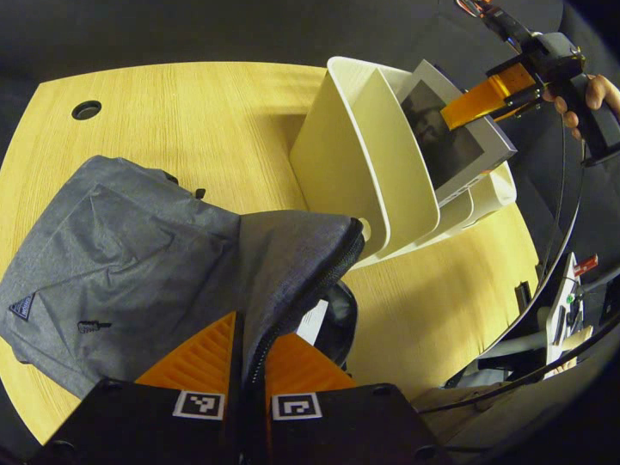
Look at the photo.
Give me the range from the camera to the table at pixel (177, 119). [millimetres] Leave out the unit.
362

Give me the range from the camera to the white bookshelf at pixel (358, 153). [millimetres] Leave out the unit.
268

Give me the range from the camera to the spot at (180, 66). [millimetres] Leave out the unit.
405

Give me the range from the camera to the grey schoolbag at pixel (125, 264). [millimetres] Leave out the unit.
238

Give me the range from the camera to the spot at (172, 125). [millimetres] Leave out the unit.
356

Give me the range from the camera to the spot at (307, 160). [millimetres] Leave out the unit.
366

